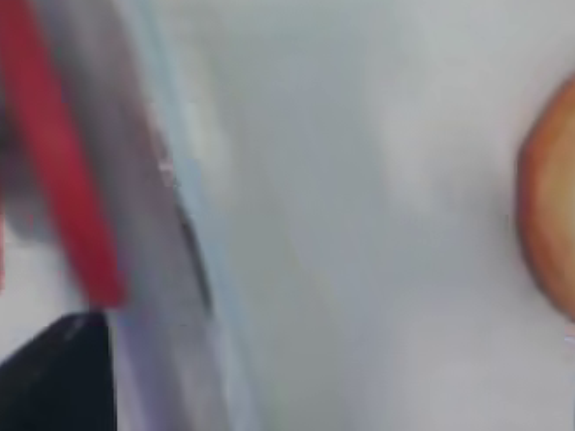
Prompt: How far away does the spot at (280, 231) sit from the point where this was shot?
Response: 25.2cm

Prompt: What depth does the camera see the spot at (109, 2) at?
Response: 23.7cm

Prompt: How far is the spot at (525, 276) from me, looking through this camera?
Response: 26.7cm

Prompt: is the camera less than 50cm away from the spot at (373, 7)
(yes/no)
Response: Yes

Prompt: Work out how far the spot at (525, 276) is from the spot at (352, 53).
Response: 8.9cm

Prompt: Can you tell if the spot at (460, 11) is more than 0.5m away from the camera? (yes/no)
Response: No

